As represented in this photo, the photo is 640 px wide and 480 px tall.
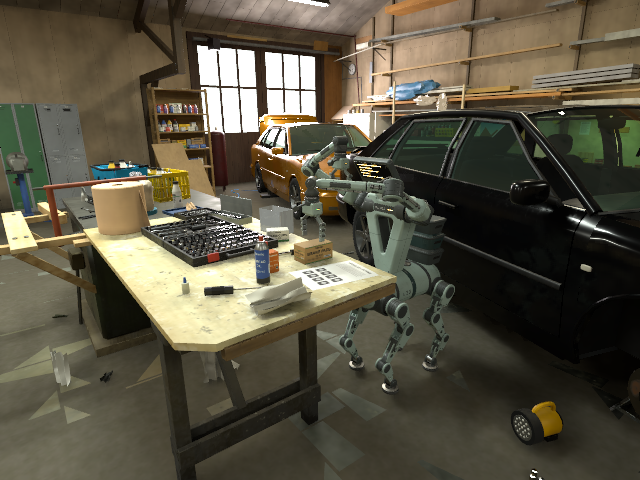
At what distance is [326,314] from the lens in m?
1.349

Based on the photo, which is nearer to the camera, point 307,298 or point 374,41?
point 307,298

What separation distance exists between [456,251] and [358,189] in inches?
48.73

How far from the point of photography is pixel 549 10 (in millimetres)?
6554

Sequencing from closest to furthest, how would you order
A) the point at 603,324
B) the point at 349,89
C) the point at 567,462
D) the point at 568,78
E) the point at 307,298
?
the point at 307,298, the point at 567,462, the point at 603,324, the point at 568,78, the point at 349,89

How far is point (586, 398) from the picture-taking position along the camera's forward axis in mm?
2147

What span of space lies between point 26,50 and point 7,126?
1.528 meters

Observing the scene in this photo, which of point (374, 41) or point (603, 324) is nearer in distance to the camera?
point (603, 324)

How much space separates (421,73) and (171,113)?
17.818 ft

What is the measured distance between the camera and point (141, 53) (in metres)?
8.095

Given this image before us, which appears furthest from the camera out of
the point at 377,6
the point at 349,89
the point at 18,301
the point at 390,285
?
the point at 349,89

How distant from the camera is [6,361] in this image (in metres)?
2.564

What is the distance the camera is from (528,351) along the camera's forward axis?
2589 millimetres

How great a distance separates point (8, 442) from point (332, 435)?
60.34 inches

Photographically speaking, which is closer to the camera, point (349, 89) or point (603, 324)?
point (603, 324)

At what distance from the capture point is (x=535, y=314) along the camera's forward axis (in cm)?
208.3

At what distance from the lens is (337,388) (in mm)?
2257

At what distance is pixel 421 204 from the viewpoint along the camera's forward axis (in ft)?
6.104

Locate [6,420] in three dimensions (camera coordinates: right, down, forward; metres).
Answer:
(-1.593, 0.917, 2.050)

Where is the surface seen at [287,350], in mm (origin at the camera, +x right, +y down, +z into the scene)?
(-213, 724, 2641)

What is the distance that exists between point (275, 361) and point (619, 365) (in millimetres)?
2084

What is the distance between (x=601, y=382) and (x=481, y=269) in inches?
35.17

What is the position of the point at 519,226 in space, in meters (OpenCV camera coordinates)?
(1.039, -0.070, 2.101)
